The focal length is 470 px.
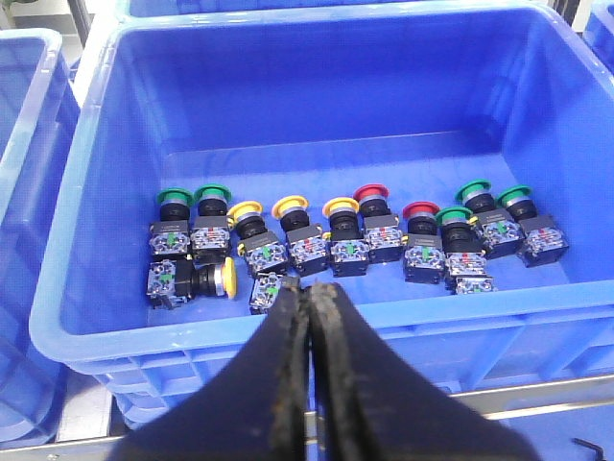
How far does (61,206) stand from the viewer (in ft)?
0.99

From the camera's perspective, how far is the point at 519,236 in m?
0.46

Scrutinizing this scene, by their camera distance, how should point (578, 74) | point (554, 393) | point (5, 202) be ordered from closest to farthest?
point (5, 202) → point (554, 393) → point (578, 74)

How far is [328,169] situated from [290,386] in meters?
0.48

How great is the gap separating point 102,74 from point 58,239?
0.17 metres

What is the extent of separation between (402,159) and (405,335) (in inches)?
12.24

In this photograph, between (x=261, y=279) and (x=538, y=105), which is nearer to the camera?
(x=261, y=279)

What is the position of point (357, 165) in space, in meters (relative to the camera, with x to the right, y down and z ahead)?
(0.058, -0.052, 0.550)

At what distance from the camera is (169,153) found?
1.794ft

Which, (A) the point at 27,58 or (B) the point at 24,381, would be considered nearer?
(B) the point at 24,381

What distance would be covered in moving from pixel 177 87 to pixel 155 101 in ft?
0.09

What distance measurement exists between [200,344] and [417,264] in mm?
246

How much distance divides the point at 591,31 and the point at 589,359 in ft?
1.02

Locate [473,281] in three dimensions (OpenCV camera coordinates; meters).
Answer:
(0.148, 0.063, 0.424)

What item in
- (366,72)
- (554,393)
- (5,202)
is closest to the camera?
(5,202)

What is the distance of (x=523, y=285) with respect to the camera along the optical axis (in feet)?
1.49

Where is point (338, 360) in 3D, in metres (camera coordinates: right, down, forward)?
(0.005, 0.025, 0.078)

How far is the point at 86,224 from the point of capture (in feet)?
1.02

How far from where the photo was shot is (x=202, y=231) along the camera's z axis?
448 millimetres

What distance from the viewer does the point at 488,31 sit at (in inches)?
18.96

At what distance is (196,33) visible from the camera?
0.44 metres

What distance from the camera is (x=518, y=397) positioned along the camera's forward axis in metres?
0.39

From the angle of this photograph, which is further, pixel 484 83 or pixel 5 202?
pixel 484 83
